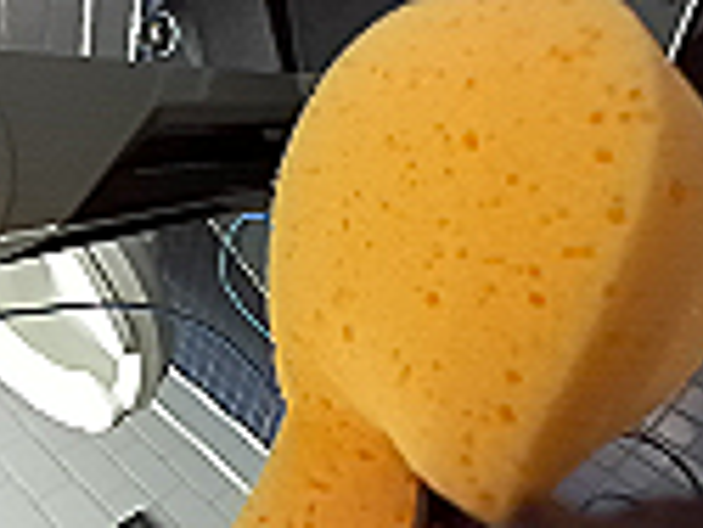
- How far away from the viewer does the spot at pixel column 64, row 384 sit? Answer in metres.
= 0.803
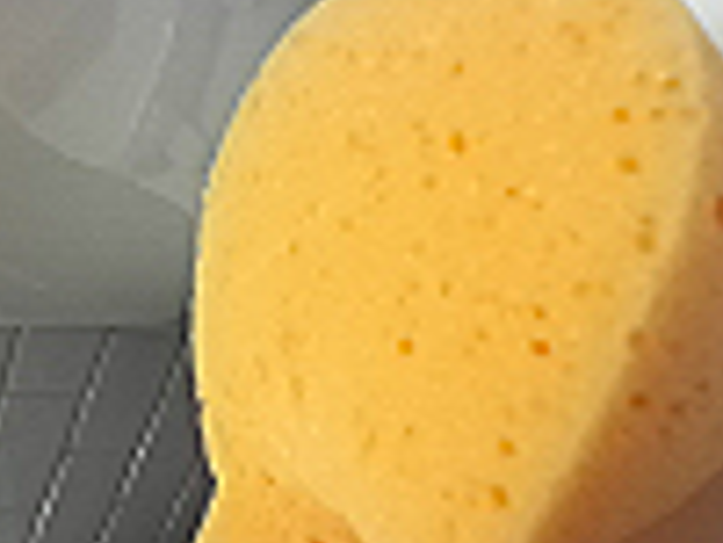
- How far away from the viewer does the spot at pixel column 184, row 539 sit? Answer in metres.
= 0.802
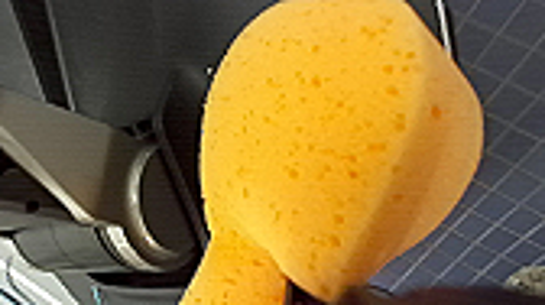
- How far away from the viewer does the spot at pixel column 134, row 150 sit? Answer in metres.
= 0.236
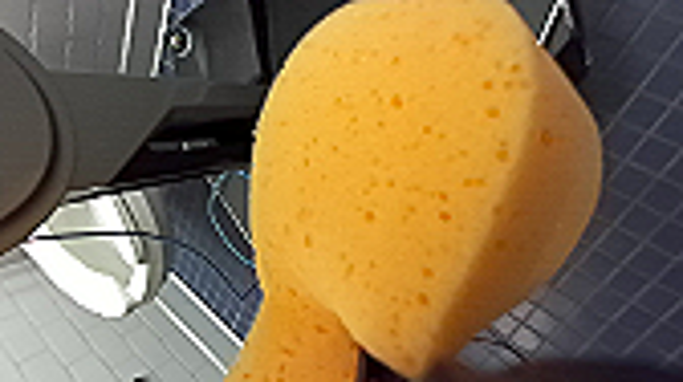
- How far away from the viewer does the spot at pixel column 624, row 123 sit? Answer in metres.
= 0.579
